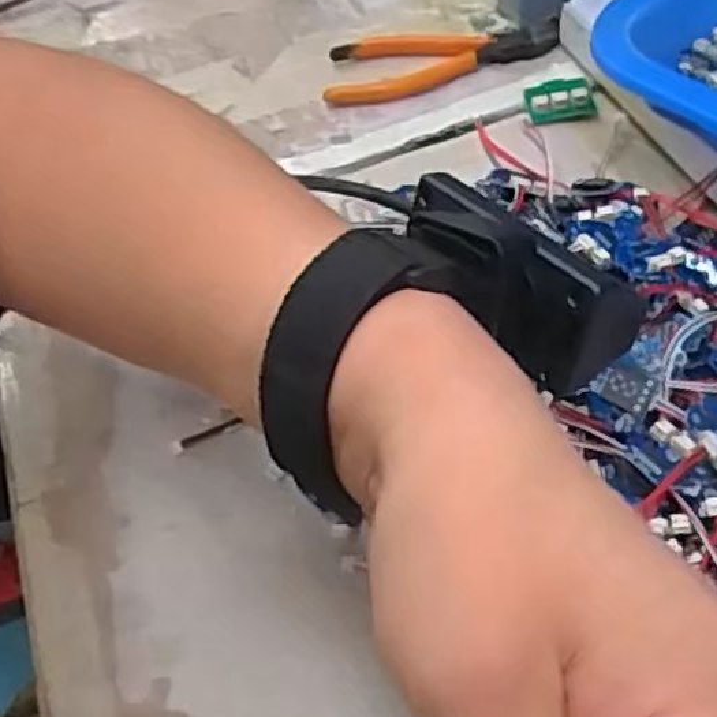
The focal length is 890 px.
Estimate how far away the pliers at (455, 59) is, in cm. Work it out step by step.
Opposite edges: (330, 59), (559, 41)
Real span across the line of sight ≈ 12.8 cm
Apparent span = √((559 − 330)² + (59 − 41)²) = 230 px
Distance = focal length × real span ÷ apparent span = 890 × 12.8 ÷ 230 = 49.5 cm
